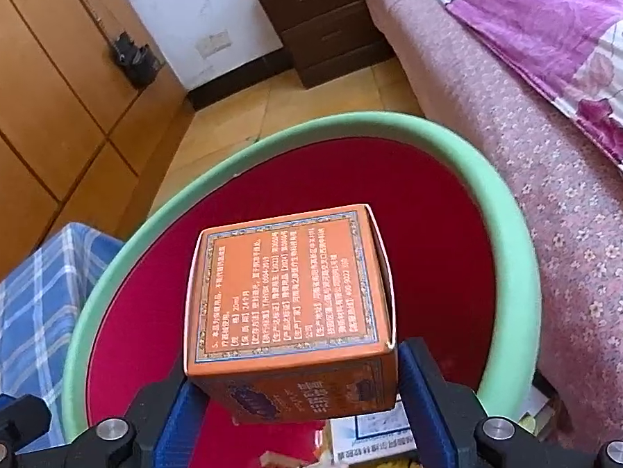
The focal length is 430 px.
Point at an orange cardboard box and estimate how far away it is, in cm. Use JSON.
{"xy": [289, 293], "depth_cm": 10.0}
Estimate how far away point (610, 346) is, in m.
0.217
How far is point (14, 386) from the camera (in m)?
0.268
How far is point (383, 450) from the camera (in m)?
0.287
